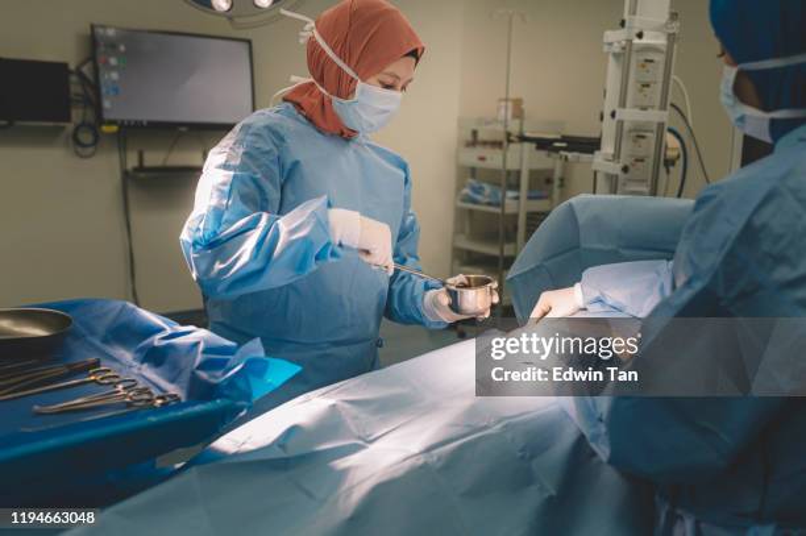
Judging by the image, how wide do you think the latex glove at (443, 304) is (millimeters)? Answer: 102mm
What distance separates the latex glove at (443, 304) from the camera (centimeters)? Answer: 238.4cm
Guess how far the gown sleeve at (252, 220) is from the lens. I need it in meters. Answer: 2.130m
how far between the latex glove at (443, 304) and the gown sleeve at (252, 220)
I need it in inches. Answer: 20.2in
